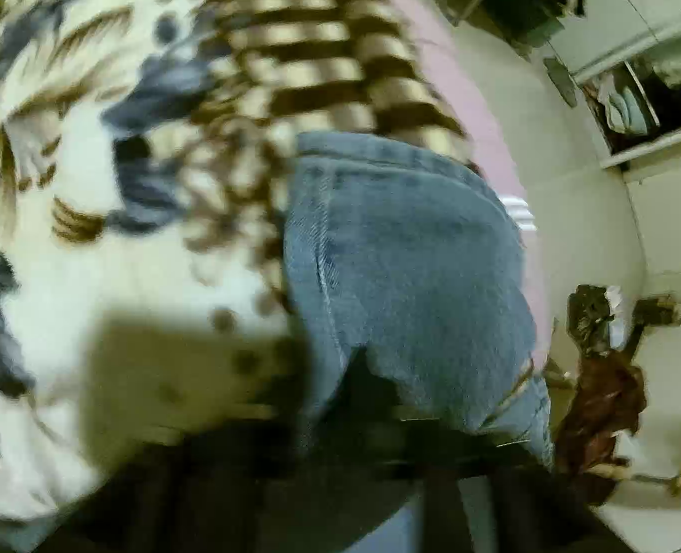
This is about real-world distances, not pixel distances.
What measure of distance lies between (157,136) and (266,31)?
0.090 meters

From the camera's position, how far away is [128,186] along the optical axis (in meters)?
0.108

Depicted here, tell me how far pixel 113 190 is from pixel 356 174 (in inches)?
4.37

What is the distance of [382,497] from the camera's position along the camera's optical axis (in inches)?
2.90

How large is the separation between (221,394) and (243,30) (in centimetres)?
19.5

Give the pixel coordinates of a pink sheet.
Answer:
(459, 82)

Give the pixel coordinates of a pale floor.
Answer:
(586, 213)

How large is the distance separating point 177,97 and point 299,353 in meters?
0.140

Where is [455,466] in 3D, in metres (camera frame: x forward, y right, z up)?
(0.066, 0.031, -0.051)

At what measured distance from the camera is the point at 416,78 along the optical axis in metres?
0.151

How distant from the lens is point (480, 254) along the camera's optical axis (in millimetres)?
131

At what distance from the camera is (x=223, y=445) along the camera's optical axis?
0.073 metres

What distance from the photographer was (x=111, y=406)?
0.320 ft

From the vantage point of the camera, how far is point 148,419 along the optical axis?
0.104 metres

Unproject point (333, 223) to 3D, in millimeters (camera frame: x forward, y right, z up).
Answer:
(129, -3, 22)

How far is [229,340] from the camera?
12.2 cm
